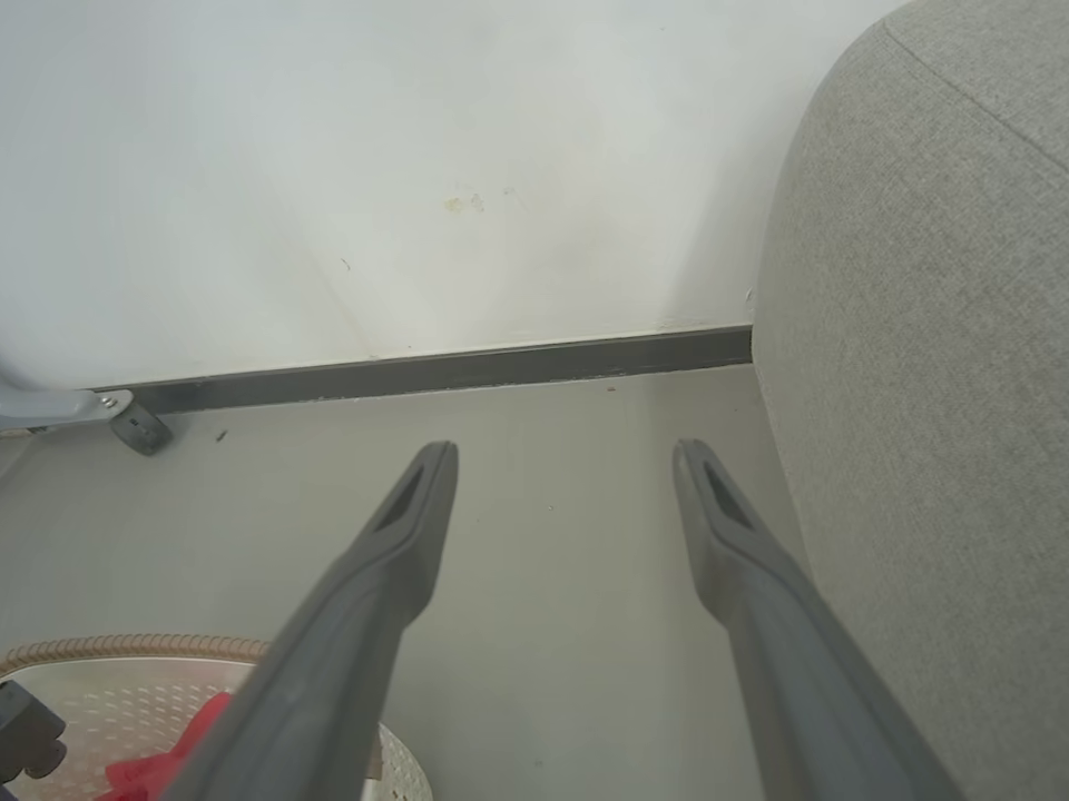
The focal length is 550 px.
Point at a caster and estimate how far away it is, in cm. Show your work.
Pixel: (139, 429)
Endpoints: (123, 412), (160, 450)
Apparent size = √((160 − 123)² + (450 − 412)²) = 53 px
Physical size ≈ 5.7 cm
Distance from the camera = focal length × physical size / apparent size = 550 × 5.7 / 53 = 59.2 cm
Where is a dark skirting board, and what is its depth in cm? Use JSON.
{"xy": [429, 374], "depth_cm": 59.8}
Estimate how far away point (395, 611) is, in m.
0.080
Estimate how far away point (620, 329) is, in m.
0.541
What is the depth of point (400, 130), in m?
0.407
